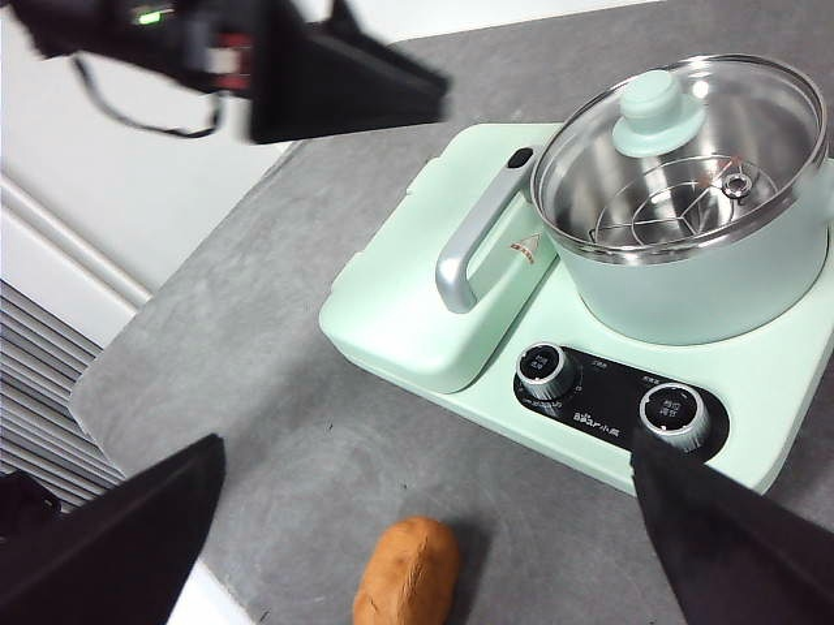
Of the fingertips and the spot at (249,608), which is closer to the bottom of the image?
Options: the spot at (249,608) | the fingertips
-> the spot at (249,608)
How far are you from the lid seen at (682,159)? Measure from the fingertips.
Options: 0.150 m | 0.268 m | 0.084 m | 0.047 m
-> 0.268 m
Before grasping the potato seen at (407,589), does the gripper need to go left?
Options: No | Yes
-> Yes
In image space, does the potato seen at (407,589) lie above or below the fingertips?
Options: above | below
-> below
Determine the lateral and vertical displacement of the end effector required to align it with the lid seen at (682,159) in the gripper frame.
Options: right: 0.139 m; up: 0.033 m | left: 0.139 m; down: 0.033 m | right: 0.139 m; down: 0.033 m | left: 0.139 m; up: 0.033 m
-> right: 0.139 m; up: 0.033 m
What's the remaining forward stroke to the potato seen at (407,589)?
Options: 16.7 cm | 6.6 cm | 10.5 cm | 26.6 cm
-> 16.7 cm
